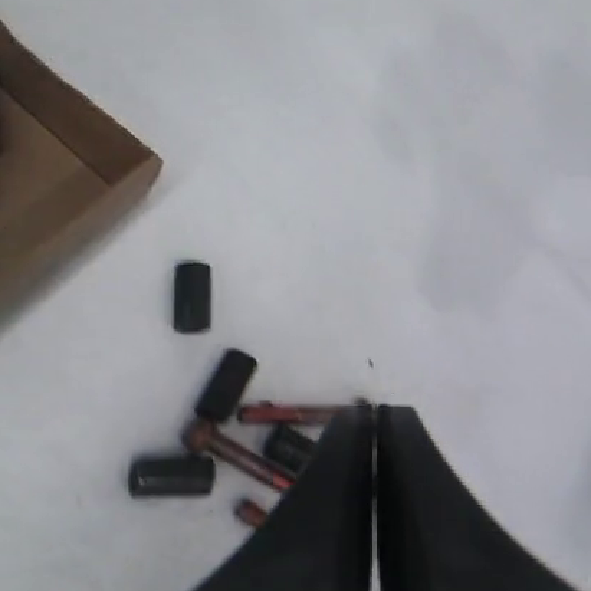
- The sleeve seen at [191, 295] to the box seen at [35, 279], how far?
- Straight line: 6.9 cm.
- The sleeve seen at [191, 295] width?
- 1.7 cm, roughly.
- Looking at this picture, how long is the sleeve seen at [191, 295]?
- I'd put the sleeve seen at [191, 295] at 3.6 cm.
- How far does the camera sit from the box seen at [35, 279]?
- Roughly 29.4 cm.
